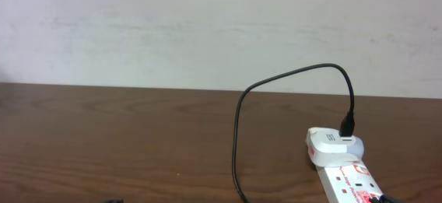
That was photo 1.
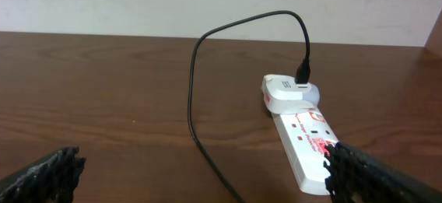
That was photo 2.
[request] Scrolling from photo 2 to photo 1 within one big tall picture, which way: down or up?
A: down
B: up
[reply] B
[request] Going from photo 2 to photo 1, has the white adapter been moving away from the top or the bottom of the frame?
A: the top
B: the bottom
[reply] A
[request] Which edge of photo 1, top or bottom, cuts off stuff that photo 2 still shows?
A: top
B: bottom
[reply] B
